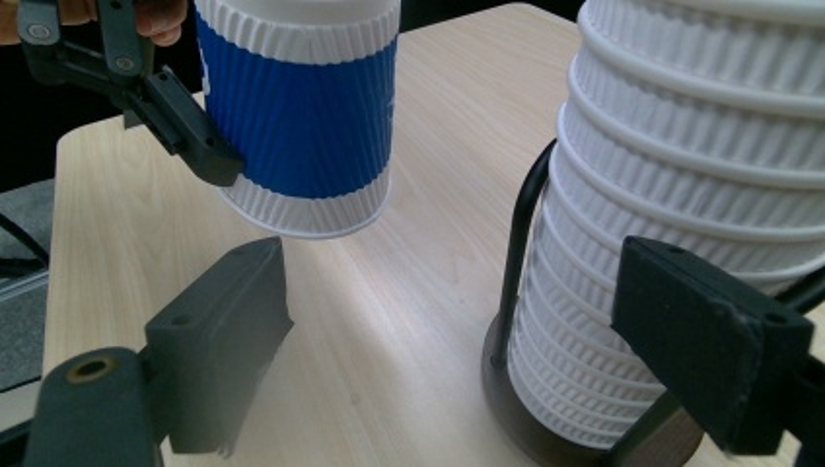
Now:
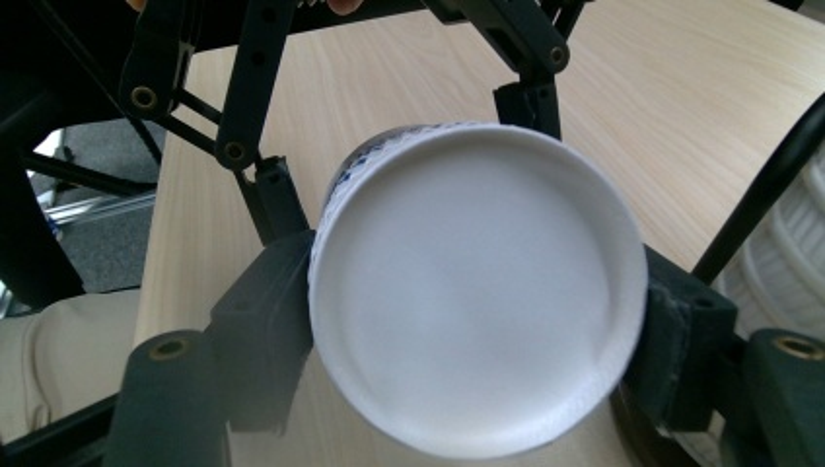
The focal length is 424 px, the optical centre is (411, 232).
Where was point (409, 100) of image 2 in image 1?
hidden
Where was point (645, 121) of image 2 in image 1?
[500, 145]
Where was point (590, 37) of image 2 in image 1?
[452, 74]
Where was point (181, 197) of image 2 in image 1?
[80, 279]
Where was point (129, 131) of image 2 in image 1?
[12, 205]
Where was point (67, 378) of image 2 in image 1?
out of view
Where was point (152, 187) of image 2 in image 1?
[50, 262]
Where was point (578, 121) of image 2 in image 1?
[447, 152]
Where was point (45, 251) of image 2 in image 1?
out of view
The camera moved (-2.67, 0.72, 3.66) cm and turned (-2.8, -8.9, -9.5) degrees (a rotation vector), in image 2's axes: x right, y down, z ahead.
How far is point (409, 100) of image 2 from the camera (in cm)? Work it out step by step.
In image 1: hidden, so can't triangulate
Depth by eye ~ 35.2 cm
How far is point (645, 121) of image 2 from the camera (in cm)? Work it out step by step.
In image 1: (500, 145)
Lens distortion: small
Corrected for the turn = (500, 145) rotated by (2.8, 8.9, 9.5) degrees = (589, 141)
Disparity in x = 589 - 645 = -56 px
Pixels from centre = 589 - 411 = 178 px
Depth = (focal length * move right - pixels from centre * move ahead) / disparity = (424 * (-2.67) - 178 * 3.66) / (-56) = (-1132.08 - 651.48) / (-56) = -1783.56 / (-56) = 31.8 cm
